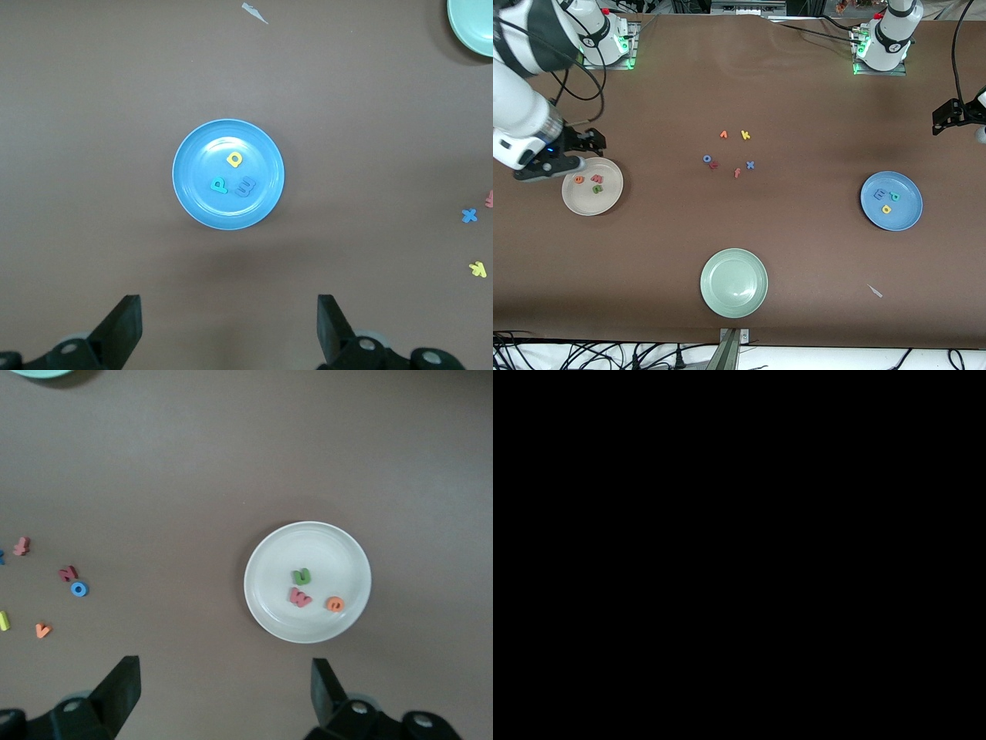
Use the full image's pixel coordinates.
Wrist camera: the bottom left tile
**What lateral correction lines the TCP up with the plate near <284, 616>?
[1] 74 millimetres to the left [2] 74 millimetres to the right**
[2] 74 millimetres to the right

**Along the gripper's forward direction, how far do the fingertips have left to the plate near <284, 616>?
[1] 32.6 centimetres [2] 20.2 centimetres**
[1] 32.6 centimetres

